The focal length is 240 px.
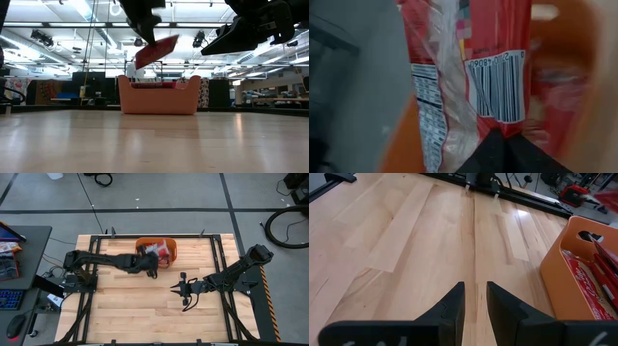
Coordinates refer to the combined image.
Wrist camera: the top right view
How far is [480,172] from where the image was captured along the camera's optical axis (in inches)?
2.55

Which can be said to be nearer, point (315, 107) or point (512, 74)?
point (512, 74)

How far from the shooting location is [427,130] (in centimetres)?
16.3

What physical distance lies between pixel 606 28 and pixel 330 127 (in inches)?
84.97

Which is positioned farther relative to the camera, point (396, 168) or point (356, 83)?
point (356, 83)

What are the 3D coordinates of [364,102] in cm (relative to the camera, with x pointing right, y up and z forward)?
(-75.0, -12.2, 189.9)

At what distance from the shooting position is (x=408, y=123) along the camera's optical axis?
12.37 inches

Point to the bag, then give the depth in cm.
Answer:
(467, 61), 12.0 cm

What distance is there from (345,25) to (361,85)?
3.162 ft

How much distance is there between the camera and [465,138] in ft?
0.444

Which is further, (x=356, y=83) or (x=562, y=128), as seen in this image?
(x=356, y=83)

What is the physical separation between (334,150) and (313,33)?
3.347 feet

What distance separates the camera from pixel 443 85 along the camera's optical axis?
145 millimetres

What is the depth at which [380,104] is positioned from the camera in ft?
5.826

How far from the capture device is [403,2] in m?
0.163

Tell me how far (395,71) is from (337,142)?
0.701 metres

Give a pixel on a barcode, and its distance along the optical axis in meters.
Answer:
[496, 86], 0.104 meters

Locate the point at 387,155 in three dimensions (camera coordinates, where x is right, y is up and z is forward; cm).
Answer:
(-9.3, -8.6, 30.0)

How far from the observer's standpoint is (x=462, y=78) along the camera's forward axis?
129 millimetres
